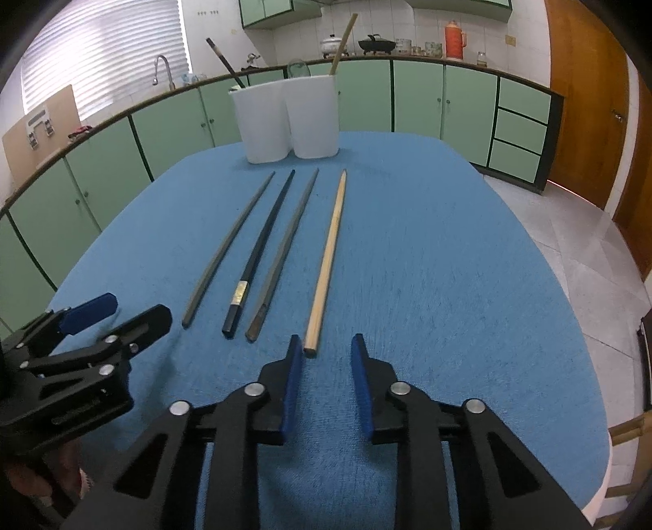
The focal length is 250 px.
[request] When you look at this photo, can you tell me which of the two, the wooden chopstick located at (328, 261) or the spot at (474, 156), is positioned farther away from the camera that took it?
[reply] the spot at (474, 156)
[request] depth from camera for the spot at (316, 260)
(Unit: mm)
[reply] 176 millimeters
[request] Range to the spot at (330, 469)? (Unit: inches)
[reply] 3.3 inches
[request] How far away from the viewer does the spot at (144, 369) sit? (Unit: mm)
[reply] 122 millimeters
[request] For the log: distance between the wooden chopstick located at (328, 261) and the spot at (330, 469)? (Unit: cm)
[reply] 12.5 centimeters
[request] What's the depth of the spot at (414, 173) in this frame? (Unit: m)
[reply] 0.272 meters
